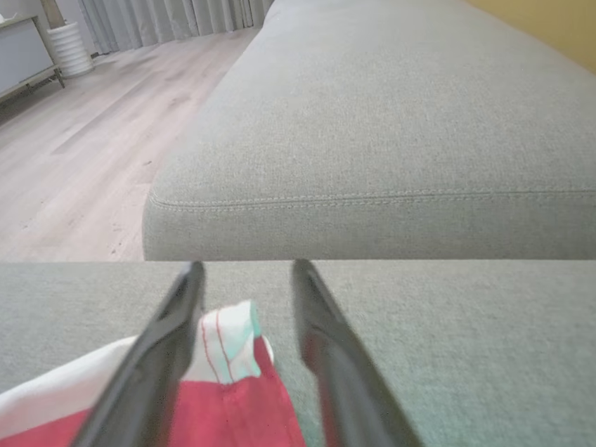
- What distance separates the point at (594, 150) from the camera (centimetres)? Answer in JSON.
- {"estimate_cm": 32.4}
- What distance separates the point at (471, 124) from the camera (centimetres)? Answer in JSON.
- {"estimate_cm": 36.1}
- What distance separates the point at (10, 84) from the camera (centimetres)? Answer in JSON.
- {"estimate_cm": 191.9}
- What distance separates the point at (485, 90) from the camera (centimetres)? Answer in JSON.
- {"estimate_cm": 40.8}
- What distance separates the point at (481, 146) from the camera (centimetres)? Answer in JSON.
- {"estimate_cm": 33.6}
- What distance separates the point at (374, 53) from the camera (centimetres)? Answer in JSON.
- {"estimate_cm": 54.2}
